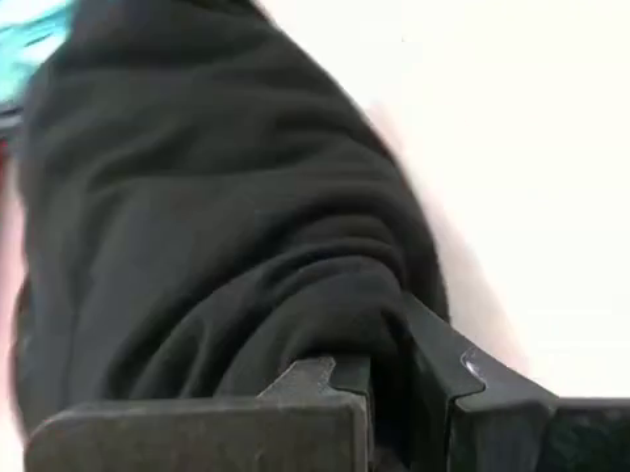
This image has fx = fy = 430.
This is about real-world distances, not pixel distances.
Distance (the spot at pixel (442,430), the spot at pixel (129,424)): 0.04 metres
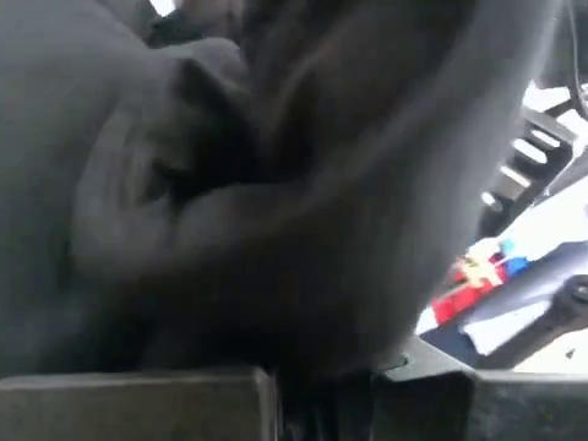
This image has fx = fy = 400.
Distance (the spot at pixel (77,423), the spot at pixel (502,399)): 0.04 metres
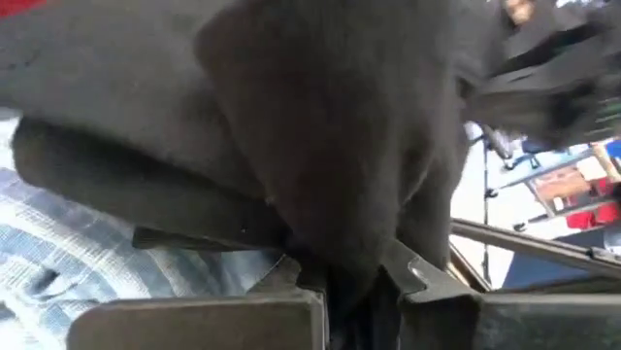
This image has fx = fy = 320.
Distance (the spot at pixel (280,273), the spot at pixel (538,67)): 0.18 metres
